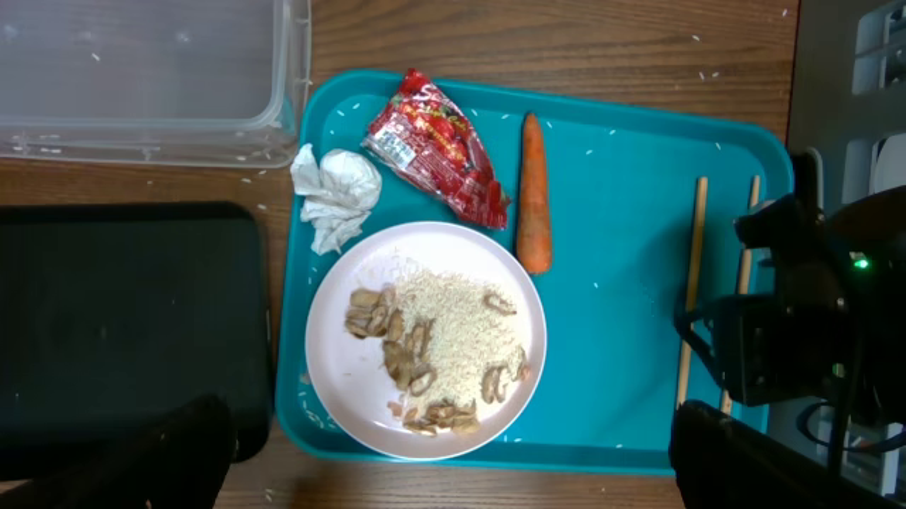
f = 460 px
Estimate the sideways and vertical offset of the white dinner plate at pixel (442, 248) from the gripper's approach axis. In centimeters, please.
Move the gripper 0.9 centimeters to the left and 8.2 centimeters down.

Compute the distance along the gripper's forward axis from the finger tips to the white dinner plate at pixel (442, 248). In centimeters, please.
25.9 centimeters.

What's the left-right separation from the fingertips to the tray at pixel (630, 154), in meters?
About 0.150 meters to the right, I think.

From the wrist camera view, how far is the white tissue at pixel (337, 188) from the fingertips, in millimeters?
The gap is 264 millimeters.

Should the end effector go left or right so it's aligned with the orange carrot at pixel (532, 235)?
Right, that's it.

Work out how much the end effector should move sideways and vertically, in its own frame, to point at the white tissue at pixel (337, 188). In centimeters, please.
To line the gripper up with the white tissue at pixel (337, 188) in its own frame, it should move 8.4 centimeters to the left and 3.0 centimeters down.

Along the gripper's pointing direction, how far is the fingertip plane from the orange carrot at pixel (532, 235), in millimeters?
About 257 millimeters along the axis.

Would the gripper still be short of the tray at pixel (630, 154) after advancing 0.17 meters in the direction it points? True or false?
True.

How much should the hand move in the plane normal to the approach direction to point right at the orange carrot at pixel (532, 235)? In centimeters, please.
Aligning the claw with the orange carrot at pixel (532, 235) in the end effector's frame takes 6.1 centimeters to the right and 7.0 centimeters down.

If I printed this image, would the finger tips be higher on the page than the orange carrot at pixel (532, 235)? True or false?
False.

